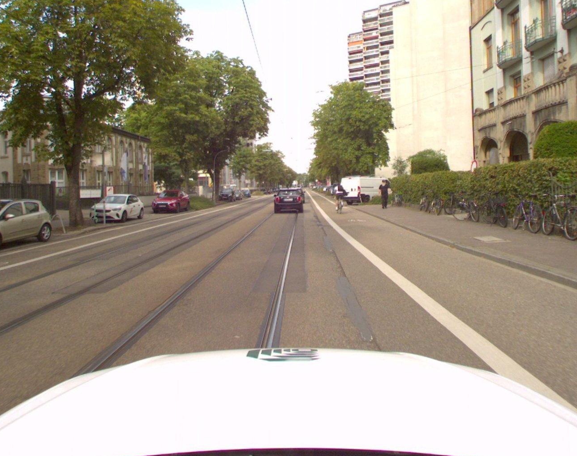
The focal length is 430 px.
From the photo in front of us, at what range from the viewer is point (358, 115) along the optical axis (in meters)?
42.6

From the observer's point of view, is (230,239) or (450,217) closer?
(230,239)

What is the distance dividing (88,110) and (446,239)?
15.2m

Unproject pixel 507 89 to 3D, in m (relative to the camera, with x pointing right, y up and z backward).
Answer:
(12.55, 7.90, -24.67)

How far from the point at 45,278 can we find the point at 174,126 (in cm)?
2896

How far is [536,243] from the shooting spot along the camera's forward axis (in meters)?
10.1

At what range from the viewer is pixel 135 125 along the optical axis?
206 feet

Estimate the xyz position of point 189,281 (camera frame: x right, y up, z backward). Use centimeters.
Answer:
(-167, -87, -737)

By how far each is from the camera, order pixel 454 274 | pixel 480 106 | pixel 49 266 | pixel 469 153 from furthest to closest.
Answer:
pixel 469 153 → pixel 480 106 → pixel 49 266 → pixel 454 274

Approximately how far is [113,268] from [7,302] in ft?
8.44

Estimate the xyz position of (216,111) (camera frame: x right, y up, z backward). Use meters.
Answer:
(-7.41, 11.66, -42.83)

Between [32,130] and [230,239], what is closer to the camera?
[230,239]

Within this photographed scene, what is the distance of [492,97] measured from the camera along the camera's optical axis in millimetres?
28234

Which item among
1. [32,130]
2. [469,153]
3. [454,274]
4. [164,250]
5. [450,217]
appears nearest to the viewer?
[454,274]

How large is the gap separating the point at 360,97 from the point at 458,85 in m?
12.1

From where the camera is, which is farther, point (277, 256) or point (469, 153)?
point (469, 153)

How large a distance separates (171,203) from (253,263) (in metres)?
22.8

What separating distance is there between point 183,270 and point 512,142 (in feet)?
73.5

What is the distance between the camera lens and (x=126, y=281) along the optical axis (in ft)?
24.3

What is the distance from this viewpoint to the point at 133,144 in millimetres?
50044

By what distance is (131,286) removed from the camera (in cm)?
706

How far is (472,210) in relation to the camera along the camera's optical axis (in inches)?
626

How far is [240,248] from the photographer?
11.2 metres
